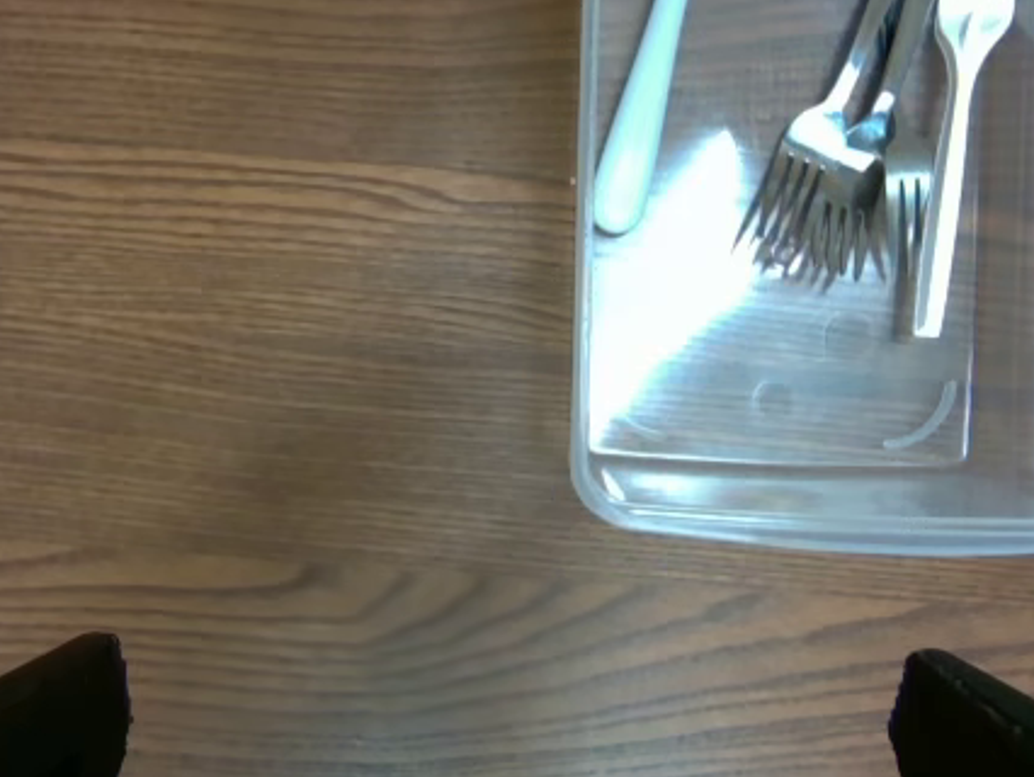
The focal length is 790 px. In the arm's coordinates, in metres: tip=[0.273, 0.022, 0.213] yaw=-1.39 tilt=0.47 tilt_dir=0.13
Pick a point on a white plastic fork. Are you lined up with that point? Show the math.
White plastic fork: at (989, 20)
Going straight down, the gripper lands at: (498, 488)
Gap right in the picture ≈ 0.191 m
Gap up in the picture ≈ 0.186 m
Picture right, in the arm's axes = (cos(yaw), sin(yaw)) = (cos(-1.39), sin(-1.39)) = (0.180, -0.984)
Picture up, in the arm's axes = (-sin(yaw), cos(yaw)) = (0.984, 0.180)
Move = gap right × picture right + gap up × picture up = 0.191 × (0.180, -0.984) + 0.186 × (0.984, 0.180) = (0.217, -0.154) m
New position = tip + move = (0.273, 0.022) + (0.217, -0.154) = (0.490, -0.132) m
Distance to move = √(0.217² + (-0.154)²) = 0.266 m
Lined up (within 0.02 m)? 0.266 ≥ 0.02, so no
